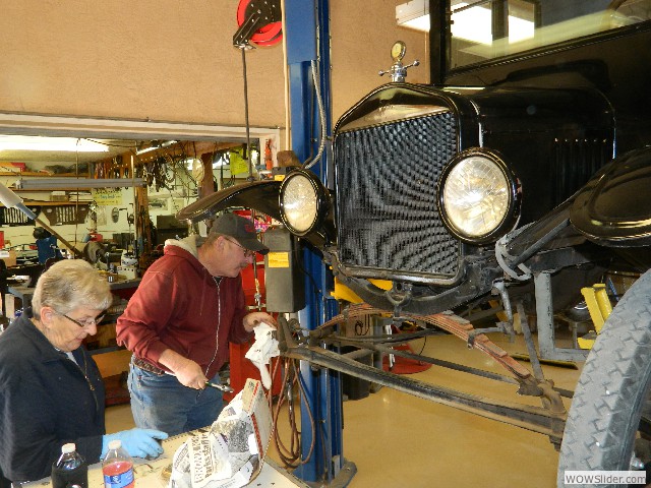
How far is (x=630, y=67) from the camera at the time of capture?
1693mm

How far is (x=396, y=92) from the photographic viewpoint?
1.55 meters

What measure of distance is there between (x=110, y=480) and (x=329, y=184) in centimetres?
134

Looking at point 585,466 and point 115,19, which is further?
point 115,19

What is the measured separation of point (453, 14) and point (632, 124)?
935 mm

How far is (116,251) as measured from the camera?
21.3 feet

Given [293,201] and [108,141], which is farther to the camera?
[108,141]

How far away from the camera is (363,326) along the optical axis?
163 inches

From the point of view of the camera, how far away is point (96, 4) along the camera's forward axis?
125 inches

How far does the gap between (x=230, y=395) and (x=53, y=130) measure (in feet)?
7.79

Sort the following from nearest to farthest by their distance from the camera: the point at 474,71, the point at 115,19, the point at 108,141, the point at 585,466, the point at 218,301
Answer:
the point at 585,466 < the point at 474,71 < the point at 218,301 < the point at 115,19 < the point at 108,141

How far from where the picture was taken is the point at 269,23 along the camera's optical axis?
2.64 meters

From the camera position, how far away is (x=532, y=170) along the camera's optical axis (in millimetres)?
1501

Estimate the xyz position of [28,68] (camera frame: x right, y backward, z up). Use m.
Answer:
(-1.69, -2.94, 1.00)

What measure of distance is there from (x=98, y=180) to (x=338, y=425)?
84.8 inches

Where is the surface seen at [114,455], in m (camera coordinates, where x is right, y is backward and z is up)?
(-0.67, -1.63, -0.67)

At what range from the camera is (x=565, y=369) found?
510 cm

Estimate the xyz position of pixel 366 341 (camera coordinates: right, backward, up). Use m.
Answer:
(0.15, -1.91, -0.36)

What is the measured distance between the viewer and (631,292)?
1058mm

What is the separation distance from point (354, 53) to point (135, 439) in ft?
11.7

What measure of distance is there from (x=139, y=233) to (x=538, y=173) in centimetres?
611

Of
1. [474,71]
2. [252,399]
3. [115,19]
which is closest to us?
[252,399]
